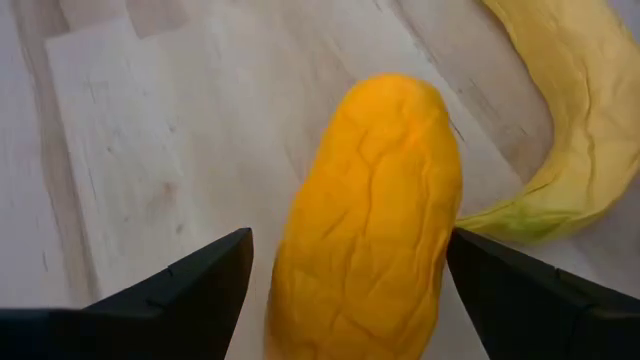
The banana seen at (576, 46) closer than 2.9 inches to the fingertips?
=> No
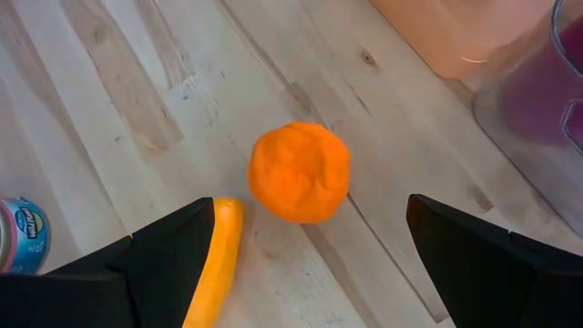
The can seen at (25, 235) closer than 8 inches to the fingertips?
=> No
